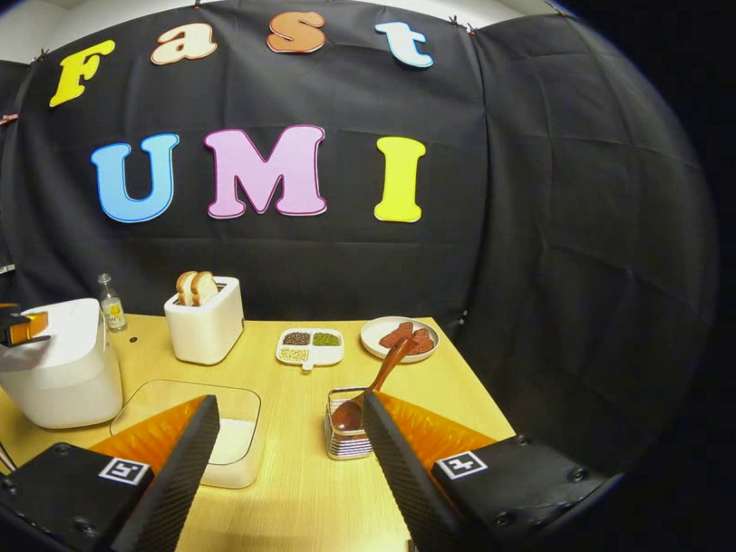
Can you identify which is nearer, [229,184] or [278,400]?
[278,400]

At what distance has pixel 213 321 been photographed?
1.752 ft

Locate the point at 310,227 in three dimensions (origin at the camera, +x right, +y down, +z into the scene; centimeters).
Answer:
(-16.5, -16.3, 82.2)

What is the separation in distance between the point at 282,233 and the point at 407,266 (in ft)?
1.36

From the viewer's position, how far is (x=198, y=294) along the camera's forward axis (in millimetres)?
530

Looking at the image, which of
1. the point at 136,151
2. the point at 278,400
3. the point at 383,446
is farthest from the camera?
the point at 136,151

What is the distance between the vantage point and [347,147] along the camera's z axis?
0.78 meters

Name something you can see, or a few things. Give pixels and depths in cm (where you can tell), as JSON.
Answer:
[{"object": "wire chopstick holder", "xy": [345, 440]}, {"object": "small glass bottle", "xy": [111, 302]}, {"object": "cooker", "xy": [59, 382], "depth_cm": 20.4}, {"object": "white toaster", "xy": [204, 327], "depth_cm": 51.8}, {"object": "wooden spoon", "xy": [376, 383], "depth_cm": 40.1}]

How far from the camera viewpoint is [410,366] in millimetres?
624

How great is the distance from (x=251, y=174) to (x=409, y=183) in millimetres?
477

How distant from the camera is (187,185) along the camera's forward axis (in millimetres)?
681

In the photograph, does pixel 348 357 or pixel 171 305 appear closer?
pixel 171 305

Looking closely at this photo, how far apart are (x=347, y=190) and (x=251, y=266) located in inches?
15.20

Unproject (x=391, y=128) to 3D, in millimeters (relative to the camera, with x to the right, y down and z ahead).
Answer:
(102, -508, 788)

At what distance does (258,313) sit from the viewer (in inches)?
34.03

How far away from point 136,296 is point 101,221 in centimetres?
31.4

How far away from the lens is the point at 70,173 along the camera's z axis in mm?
477

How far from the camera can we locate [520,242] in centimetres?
86.3
